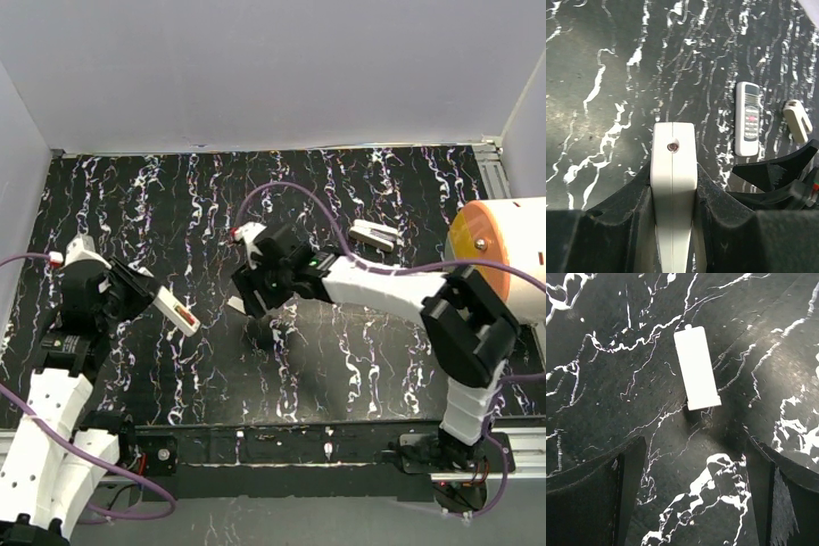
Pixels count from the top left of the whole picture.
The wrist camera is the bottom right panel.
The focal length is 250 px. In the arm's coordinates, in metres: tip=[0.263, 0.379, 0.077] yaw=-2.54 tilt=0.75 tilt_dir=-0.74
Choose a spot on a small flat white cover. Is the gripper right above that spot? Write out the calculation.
Small flat white cover: pixel (695, 366)
Where the gripper would land: (710, 424)
Gap right in the image ≈ -0.011 m
Gap up in the image ≈ 0.045 m
Image right, in the arm's axes = (cos(yaw), sin(yaw)) = (cos(-2.54), sin(-2.54)) = (-0.824, -0.566)
Image up, in the arm's axes = (-sin(yaw), cos(yaw)) = (0.566, -0.824)
Move = gap right × image right + gap up × image up = -0.011 × (-0.824, -0.566) + 0.045 × (0.566, -0.824) = (0.035, -0.031) m
Target = tip + move = (0.263, 0.379) + (0.035, -0.031) = (0.298, 0.348) m
Distance to move = √(0.035² + (-0.031)²) = 0.047 m
Lined up (within 0.02 m)? 0.047 ≥ 0.02, so no
